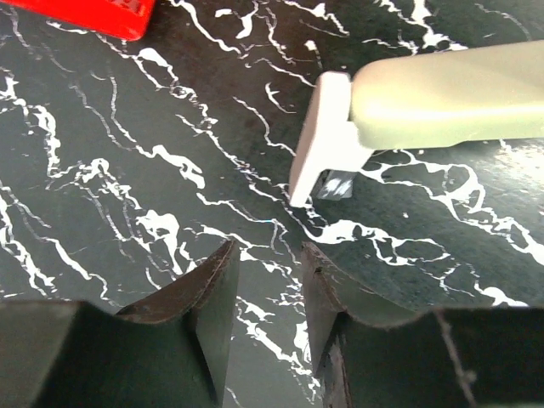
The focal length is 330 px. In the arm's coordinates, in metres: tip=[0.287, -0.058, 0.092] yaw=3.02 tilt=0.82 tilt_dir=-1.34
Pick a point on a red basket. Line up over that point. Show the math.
Red basket: at (121, 19)
Spot straight below the gripper: (311, 224)
Error right in the picture ≈ -0.120 m
Error up in the picture ≈ 0.132 m
Picture right, in the arm's axes = (cos(yaw), sin(yaw)) = (cos(3.02), sin(3.02)) = (-0.993, 0.121)
Picture up, in the arm's axes = (-sin(yaw), cos(yaw)) = (-0.121, -0.993)
Move = error right × picture right + error up × picture up = -0.120 × (-0.993, 0.121) + 0.132 × (-0.121, -0.993) = (0.103, -0.146) m
New position = tip + move = (0.287, -0.058) + (0.103, -0.146) = (0.390, -0.204) m
Distance to move = √(0.103² + (-0.146)²) = 0.179 m
Lined up already (within 0.02 m)? 0.179 ≥ 0.02, so no
